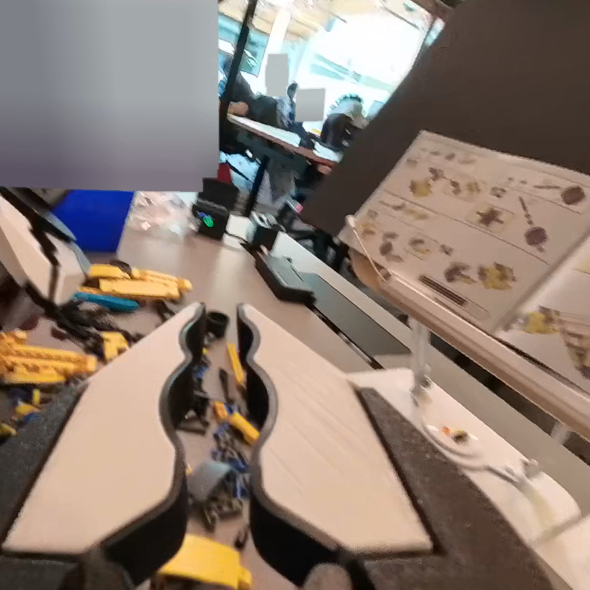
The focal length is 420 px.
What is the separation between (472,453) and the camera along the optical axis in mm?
438

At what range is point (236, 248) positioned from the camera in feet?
2.591

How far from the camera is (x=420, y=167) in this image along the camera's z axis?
452 millimetres

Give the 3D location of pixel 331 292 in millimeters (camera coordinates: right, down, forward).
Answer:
(57, -1, 763)

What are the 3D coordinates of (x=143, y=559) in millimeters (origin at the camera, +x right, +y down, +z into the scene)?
(-24, 43, 61)

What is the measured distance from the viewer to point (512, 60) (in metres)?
0.442

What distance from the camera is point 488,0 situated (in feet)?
1.608

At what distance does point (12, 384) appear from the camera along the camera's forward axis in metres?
0.291

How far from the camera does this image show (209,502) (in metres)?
0.266

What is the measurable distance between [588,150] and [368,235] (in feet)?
0.559

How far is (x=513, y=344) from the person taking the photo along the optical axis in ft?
1.087

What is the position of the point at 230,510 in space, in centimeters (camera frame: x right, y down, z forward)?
(-4.3, 14.5, 26.7)

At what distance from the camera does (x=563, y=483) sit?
0.479m

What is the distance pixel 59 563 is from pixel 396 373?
53.6 centimetres

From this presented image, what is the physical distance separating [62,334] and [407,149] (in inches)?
15.12
